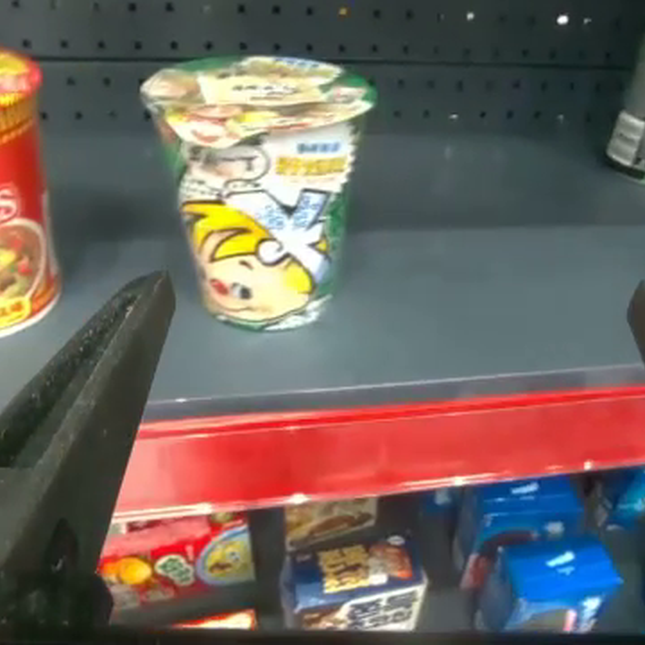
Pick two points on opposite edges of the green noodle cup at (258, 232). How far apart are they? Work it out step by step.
Real size ~ 12.4 cm
Opposite edges: (258, 56), (258, 328)
Size in the image = 328 - 56 = 272 px
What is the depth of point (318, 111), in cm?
21.7
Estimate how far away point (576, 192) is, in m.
0.42
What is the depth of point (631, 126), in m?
0.43
